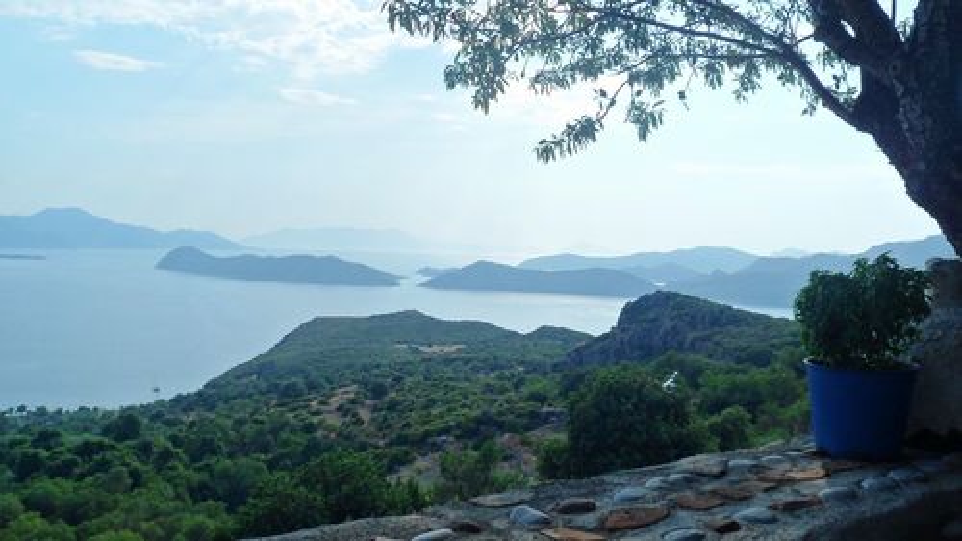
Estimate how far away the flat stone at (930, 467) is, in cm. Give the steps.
Opposite edges: (917, 467), (946, 467)
Physical size: about 12.4 cm
Size in the image = 946 - 917 = 29 px
Focal length: about 820 px
Distance from the camera = focal length * physical size / size in the image = 820 * 12.4 / 29 = 350.6 cm
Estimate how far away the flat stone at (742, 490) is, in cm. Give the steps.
Opposite edges: (707, 491), (777, 486)
Physical size: about 28.4 cm
Size in the image = sqrt((777 - 707)^2 + (491 - 486)^2) = 70 px
Distance from the camera = focal length * physical size / size in the image = 820 * 28.4 / 70 = 332.7 cm
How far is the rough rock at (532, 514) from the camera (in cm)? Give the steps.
Opposite edges: (508, 516), (550, 516)
Physical size: about 15.5 cm
Size in the image = 550 - 508 = 42 px
Distance from the camera = focal length * physical size / size in the image = 820 * 15.5 / 42 = 302.6 cm
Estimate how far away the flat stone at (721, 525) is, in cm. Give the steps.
Opposite edges: (706, 527), (740, 524)
Physical size: about 11.9 cm
Size in the image = sqrt((740 - 706)^2 + (527 - 524)^2) = 34 px
Distance from the camera = focal length * physical size / size in the image = 820 * 11.9 / 34 = 287.0 cm
